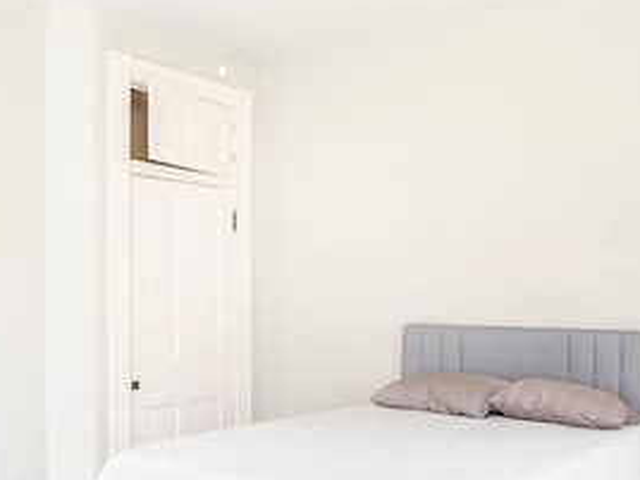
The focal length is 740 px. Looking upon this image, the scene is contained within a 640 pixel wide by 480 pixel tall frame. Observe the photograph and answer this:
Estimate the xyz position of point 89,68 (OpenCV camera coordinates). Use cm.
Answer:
(-122, -90, 401)

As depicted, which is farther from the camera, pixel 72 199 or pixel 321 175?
pixel 321 175

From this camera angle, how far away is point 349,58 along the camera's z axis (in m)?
4.62

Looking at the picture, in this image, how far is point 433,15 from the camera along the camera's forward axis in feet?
13.6

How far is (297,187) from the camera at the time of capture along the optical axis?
482 centimetres

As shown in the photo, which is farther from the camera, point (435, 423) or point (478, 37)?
point (478, 37)

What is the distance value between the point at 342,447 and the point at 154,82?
98.7 inches

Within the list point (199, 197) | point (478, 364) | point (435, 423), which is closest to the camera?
point (435, 423)

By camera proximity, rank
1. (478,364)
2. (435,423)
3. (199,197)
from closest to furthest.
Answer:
(435,423)
(478,364)
(199,197)

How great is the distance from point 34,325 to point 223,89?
73.1 inches

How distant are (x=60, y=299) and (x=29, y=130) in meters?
0.90

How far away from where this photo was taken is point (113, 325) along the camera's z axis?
397 centimetres

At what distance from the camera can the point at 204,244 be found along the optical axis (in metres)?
4.56

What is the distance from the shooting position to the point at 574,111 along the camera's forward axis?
3726 mm

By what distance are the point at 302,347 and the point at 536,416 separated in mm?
1808

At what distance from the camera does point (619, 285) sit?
3.53m

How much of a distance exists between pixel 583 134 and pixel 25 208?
285 cm

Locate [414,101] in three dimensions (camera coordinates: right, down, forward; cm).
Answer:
(54, -78, 432)

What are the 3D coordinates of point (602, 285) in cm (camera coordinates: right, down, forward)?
(136, 22, 358)

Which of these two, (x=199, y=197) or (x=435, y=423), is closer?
(x=435, y=423)

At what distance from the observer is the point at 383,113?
4.45 metres

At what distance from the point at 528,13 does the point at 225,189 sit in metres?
2.04

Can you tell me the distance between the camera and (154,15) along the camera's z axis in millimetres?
4182
